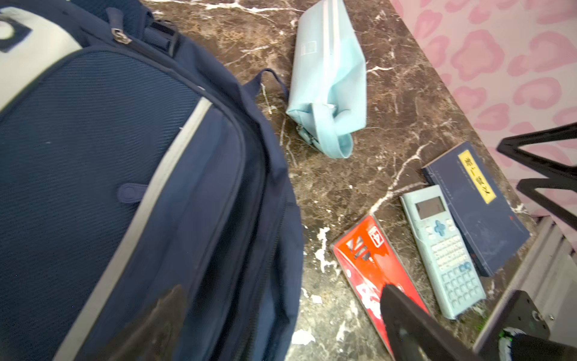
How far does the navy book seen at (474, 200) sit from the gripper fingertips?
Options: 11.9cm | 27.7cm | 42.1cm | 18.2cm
42.1cm
